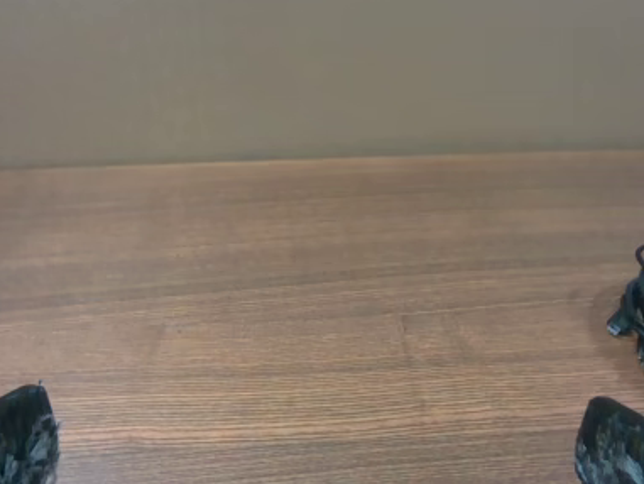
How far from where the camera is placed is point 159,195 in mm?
550

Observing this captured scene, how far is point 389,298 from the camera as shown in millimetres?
406

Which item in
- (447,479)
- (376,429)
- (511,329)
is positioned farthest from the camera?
(511,329)

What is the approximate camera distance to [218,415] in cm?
31.6

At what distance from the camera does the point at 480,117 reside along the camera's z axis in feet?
2.057

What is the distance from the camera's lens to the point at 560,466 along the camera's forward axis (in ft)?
0.933

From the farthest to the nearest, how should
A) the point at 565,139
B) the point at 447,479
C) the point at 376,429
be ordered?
the point at 565,139, the point at 376,429, the point at 447,479

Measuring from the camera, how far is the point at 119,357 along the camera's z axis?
35.5 centimetres

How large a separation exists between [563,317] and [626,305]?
4.1cm

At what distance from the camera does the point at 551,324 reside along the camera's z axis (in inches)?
14.95

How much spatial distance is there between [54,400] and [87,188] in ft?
0.974

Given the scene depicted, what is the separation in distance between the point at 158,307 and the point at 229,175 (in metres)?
0.227

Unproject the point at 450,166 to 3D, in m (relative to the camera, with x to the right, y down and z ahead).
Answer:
(0.142, -0.083, 0.603)

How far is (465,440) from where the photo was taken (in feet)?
0.981

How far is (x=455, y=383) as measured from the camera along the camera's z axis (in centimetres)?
33.4

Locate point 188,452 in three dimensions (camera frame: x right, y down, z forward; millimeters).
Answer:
(-71, 112, 295)

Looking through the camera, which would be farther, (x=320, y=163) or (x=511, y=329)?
(x=320, y=163)

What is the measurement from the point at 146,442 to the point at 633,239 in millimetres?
418

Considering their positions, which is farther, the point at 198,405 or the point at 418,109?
the point at 418,109

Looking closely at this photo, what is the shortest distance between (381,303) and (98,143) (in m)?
0.397

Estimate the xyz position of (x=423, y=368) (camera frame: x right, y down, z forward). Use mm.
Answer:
(63, 79, 345)

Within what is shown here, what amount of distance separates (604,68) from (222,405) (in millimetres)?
551

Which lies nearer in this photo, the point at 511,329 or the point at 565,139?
the point at 511,329
